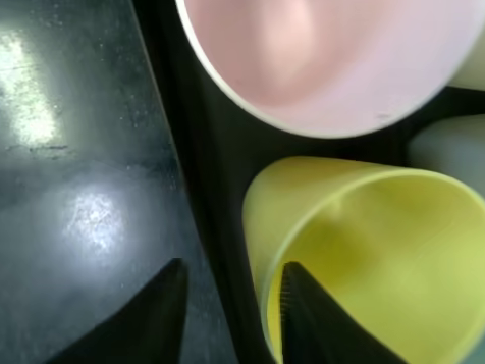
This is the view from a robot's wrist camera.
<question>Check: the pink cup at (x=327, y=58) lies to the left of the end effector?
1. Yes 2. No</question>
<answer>2</answer>
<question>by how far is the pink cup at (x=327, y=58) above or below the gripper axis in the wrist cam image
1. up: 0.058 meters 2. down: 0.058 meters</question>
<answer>1</answer>
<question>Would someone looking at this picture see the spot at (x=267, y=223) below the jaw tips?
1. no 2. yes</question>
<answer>1</answer>
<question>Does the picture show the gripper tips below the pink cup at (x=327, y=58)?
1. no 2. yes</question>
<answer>2</answer>
